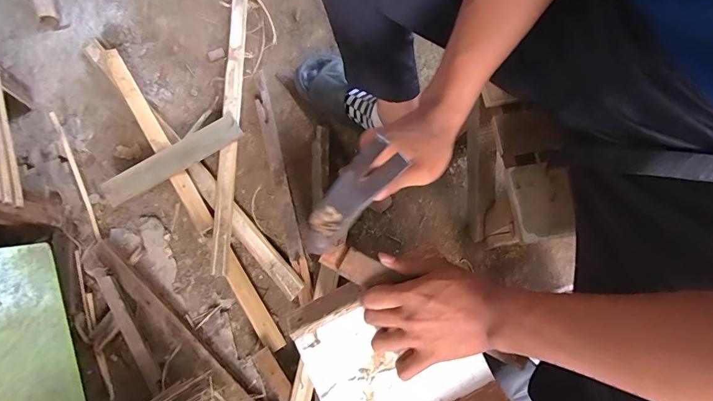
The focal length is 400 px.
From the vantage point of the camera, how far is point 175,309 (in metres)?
0.73

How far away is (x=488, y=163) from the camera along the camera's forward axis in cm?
63.7

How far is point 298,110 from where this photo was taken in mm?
814

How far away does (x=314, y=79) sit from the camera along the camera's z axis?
78.2 centimetres

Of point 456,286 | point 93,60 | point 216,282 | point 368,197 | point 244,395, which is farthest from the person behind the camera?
point 93,60

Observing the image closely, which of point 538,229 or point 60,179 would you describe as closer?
point 538,229

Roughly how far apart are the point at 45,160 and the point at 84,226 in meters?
0.15

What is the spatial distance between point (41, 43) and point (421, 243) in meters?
0.88

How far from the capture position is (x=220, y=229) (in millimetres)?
735

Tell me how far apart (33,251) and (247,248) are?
0.33 metres

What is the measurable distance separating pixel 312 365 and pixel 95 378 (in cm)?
51.7

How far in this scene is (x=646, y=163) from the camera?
14.60 inches

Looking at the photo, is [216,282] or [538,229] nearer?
[538,229]

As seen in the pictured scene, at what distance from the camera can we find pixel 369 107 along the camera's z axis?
2.357 feet

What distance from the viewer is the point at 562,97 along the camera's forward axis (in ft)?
1.40

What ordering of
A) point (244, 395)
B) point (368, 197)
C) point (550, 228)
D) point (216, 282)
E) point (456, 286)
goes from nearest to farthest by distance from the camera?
point (368, 197) → point (456, 286) → point (550, 228) → point (244, 395) → point (216, 282)

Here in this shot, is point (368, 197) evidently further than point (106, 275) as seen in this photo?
No

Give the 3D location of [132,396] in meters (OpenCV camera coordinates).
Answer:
(-0.388, 0.341, 0.704)

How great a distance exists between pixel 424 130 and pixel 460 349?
0.22 metres

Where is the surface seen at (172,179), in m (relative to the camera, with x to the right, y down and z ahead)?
(-0.342, -0.038, 0.755)

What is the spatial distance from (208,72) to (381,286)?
0.66m

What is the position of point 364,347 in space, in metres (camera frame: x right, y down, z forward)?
(0.009, 0.160, 0.430)

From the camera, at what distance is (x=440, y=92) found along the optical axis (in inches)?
15.71
